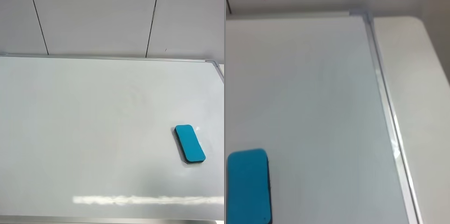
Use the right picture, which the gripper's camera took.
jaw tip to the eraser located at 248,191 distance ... 35 centimetres
